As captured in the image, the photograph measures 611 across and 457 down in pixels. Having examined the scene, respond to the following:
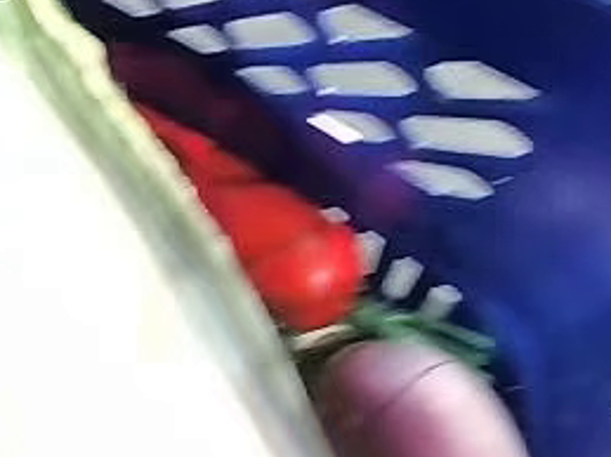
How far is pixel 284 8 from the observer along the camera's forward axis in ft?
0.69

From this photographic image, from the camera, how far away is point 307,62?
0.760 ft

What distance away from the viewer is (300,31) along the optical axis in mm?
218

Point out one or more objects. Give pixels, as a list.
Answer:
- purple onion [423, 434]

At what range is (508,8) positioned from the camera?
162mm
